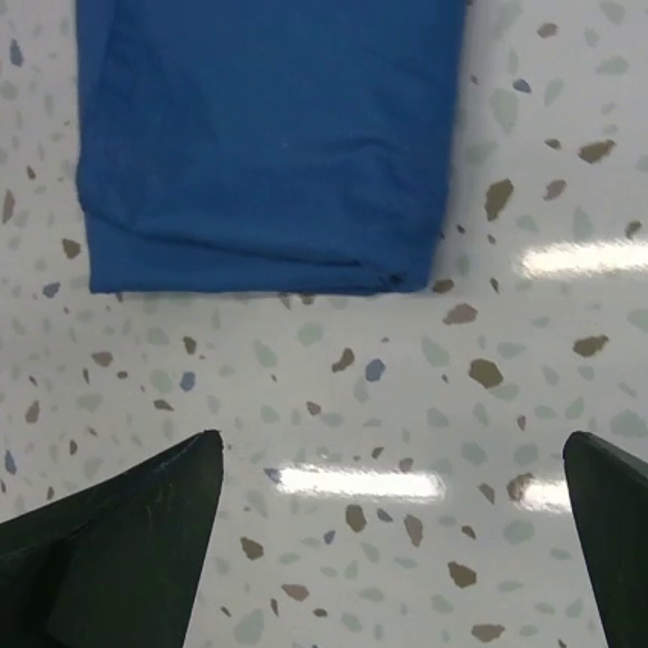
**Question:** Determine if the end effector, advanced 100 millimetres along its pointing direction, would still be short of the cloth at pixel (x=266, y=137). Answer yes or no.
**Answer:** Yes

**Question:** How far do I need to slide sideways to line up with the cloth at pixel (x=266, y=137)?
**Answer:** 8.1 centimetres left

